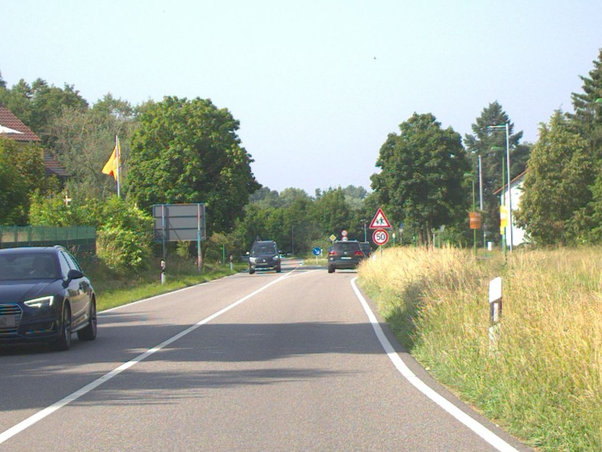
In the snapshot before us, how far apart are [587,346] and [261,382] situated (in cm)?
550

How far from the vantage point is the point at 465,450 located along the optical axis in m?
13.2

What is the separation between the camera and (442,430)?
14.5m

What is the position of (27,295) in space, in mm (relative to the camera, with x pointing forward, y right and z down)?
(25655, -3700, 930)

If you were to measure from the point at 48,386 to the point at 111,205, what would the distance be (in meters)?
55.0

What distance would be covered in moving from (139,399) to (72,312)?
884 centimetres

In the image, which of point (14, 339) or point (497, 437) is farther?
point (14, 339)

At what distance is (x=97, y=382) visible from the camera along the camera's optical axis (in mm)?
19403

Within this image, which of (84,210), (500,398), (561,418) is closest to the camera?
(561,418)

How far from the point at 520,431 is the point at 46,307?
484 inches

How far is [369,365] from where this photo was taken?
2148cm

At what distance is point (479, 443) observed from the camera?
44.6 ft

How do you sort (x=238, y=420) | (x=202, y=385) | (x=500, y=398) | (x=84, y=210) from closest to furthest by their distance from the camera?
(x=238, y=420), (x=500, y=398), (x=202, y=385), (x=84, y=210)

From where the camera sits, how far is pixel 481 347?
19363 millimetres

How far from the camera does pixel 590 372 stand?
14.3 meters

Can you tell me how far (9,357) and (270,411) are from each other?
31.0 ft

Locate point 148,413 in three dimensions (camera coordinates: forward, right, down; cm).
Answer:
(1576, -126, 155)

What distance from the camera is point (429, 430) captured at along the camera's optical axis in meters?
14.5

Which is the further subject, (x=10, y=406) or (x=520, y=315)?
(x=520, y=315)

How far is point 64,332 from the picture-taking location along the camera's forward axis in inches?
1017

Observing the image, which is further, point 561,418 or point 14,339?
point 14,339

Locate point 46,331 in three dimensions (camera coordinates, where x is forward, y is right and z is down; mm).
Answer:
(25625, -3432, 1412)

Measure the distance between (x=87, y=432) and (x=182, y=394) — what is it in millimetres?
3542
